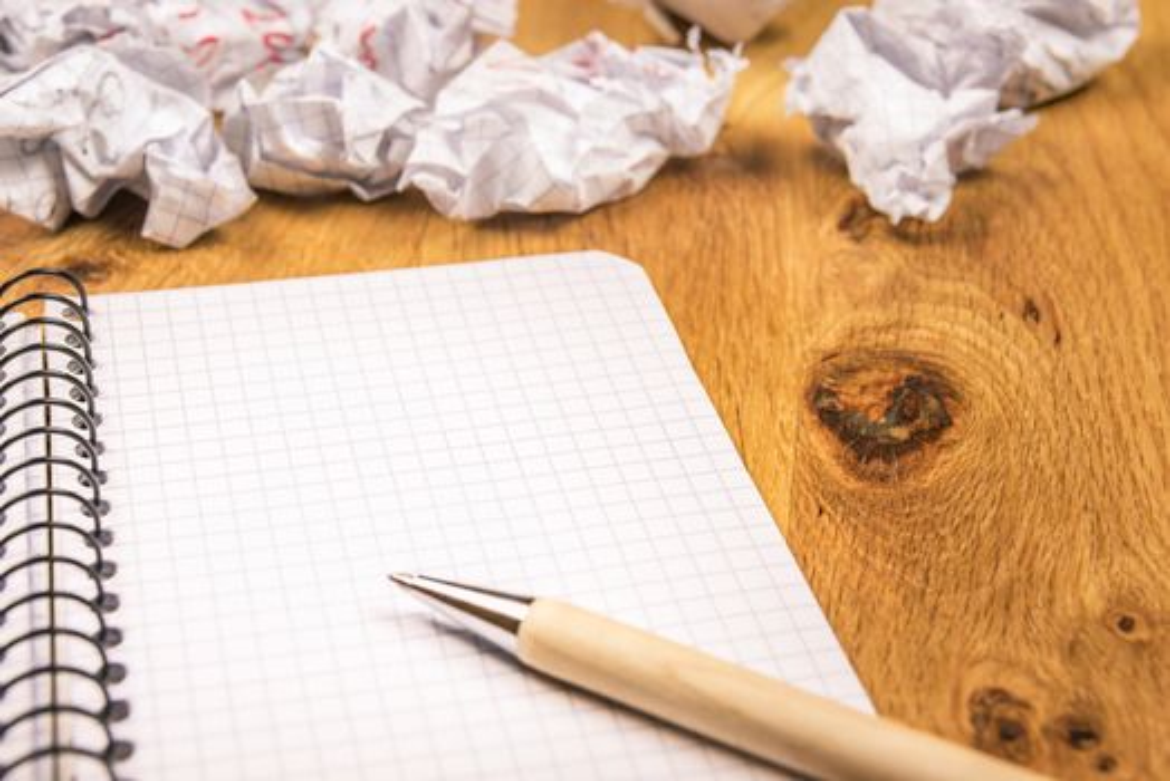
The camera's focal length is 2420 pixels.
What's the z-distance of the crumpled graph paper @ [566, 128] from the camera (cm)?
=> That's 46.5 cm.
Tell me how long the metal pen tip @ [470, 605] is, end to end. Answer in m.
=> Looks like 0.020 m.
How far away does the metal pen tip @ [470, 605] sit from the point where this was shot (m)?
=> Around 0.356 m.
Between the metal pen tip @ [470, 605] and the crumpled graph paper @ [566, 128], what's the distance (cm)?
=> Just about 13.7 cm.
